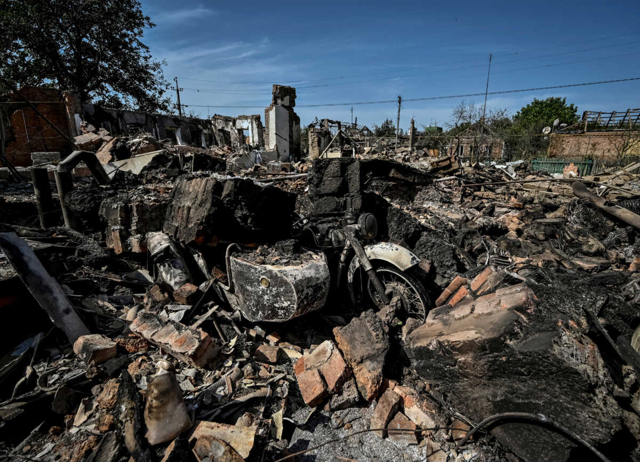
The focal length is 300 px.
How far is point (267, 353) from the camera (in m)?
2.89
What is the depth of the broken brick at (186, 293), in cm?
324.0
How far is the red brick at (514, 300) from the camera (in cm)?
209.2
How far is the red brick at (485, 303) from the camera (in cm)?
226.2
